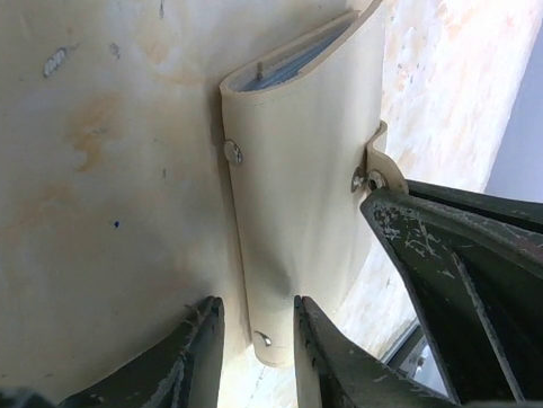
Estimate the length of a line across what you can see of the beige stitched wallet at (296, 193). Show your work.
Actual size ≈ 10.9 cm
Edges: (289, 364), (303, 36)
Size in the image = √((303 - 289)² + (364 - 36)²) = 328 px
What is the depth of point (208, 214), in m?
0.134
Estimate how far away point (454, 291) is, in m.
0.144
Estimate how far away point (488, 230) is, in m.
0.128
